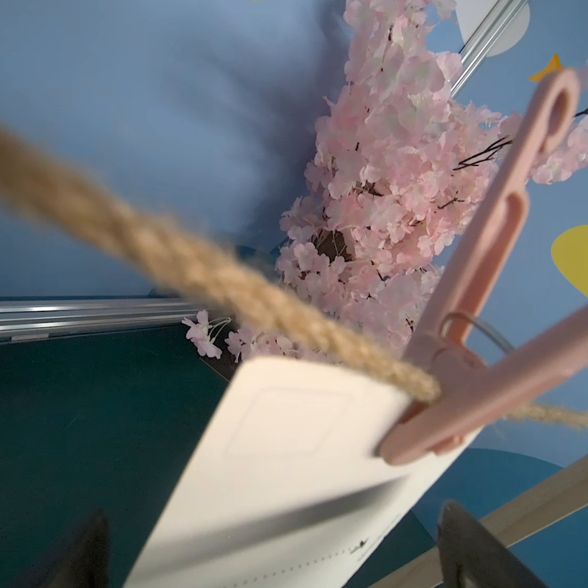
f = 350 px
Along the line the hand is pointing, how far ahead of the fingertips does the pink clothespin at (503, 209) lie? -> Roughly 2.2 cm ahead of the tips.
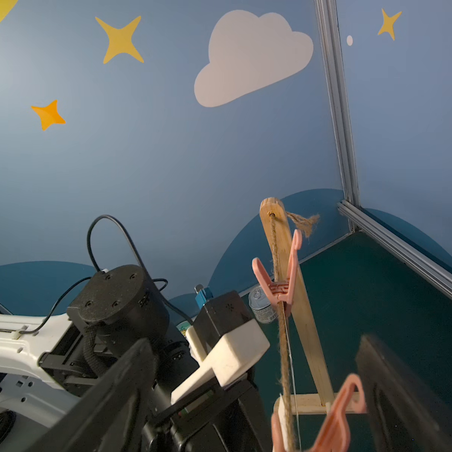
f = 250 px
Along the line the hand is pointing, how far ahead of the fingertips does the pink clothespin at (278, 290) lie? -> Roughly 8.5 cm ahead of the tips.
